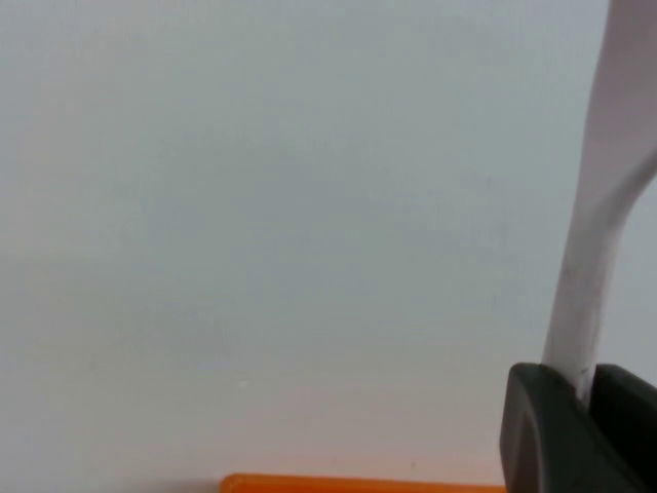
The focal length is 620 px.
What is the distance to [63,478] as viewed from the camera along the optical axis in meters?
0.296

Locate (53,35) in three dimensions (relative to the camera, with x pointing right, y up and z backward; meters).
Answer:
(-0.103, 0.084, -0.238)

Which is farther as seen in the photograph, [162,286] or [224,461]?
[224,461]

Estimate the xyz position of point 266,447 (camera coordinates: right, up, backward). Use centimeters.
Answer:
(-3.0, -9.9, -31.9)

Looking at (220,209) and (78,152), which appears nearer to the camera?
(78,152)

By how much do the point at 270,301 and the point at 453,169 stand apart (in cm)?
10.7

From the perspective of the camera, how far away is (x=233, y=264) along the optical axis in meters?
0.284

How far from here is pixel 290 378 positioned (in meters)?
0.310

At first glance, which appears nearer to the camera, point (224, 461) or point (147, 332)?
point (147, 332)

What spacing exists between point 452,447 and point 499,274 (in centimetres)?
10.4

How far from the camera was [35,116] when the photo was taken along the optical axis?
0.804 feet

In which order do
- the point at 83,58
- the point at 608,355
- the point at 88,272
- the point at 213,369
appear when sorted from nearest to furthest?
the point at 83,58, the point at 88,272, the point at 213,369, the point at 608,355

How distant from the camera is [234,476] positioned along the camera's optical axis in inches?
12.04

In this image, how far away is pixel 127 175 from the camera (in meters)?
0.260

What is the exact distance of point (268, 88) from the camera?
0.264 meters

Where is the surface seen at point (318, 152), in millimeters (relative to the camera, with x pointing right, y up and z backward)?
(-3, 46, -278)

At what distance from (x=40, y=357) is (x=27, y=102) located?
0.110 m

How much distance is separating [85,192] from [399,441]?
207 mm

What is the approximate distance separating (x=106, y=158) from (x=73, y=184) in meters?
0.017

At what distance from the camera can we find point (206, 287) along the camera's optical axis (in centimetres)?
28.4

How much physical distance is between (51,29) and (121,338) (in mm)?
132

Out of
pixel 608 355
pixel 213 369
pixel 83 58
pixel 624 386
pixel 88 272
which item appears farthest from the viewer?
pixel 608 355

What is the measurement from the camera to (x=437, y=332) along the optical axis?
324mm
